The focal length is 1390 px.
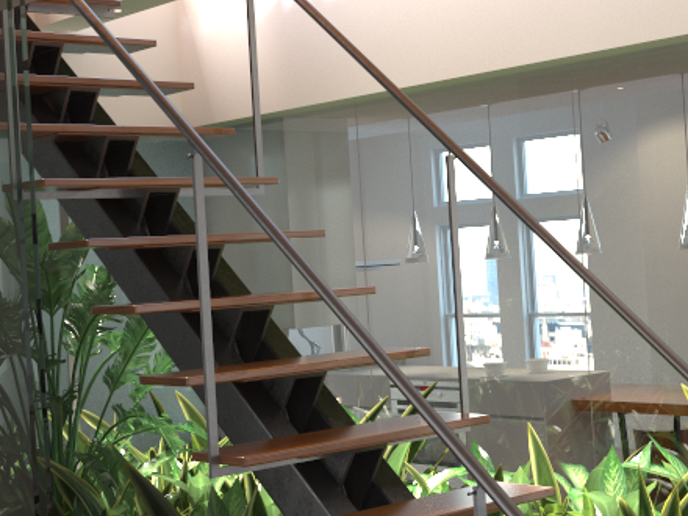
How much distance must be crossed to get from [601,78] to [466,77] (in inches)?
22.8

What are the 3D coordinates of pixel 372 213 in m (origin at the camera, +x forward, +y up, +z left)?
(5.94, 0.19, -0.12)

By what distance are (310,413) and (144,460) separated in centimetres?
255

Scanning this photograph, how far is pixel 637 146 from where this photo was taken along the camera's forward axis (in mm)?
4875

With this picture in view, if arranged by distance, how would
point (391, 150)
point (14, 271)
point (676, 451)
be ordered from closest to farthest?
point (14, 271)
point (676, 451)
point (391, 150)

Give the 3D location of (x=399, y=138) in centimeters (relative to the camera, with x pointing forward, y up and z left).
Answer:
(579, 50, -23)

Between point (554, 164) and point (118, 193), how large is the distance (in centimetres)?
195

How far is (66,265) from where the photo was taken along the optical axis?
4.76 m

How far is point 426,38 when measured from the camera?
17.9ft

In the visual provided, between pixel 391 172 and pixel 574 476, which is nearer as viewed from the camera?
pixel 574 476

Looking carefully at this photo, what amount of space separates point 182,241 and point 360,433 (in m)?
0.73

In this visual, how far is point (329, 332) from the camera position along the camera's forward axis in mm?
6194

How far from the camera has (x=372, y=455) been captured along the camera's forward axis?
3308mm

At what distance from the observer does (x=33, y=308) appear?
320 cm

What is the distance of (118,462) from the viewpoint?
15.1 ft

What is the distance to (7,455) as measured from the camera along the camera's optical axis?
3256 mm

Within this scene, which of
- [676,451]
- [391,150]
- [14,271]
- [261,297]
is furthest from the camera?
[391,150]

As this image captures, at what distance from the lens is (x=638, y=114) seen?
4865mm

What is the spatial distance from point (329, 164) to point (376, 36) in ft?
2.36

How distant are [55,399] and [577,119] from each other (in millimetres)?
2111

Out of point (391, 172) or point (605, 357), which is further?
point (391, 172)

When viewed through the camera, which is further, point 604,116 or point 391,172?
point 391,172

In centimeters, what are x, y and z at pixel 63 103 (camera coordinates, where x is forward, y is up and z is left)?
(413, 46, 83)
